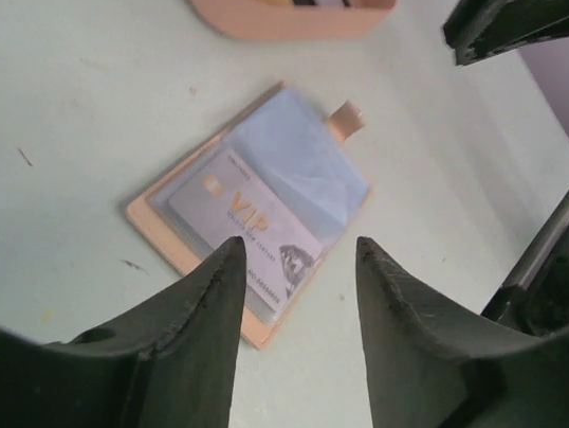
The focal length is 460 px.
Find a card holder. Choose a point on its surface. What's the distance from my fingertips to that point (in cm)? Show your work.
Where the fingertips would meet: at (300, 247), depth ≈ 14.9 cm
Card holder: at (323, 208), depth ≈ 30.0 cm
Forward = object depth − fingertip depth = 30.0 − 14.9 = 15.1 cm
Right of the fingertips ≈ 1.4 cm
Down from the fingertips ≈ -0.8 cm
Distance = √(forward² + right² + down²) = √(15.1² + 1.4² + (-0.8)²) = 15.2 cm
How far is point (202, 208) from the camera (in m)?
0.246
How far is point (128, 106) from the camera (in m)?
0.252
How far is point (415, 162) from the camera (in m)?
0.395
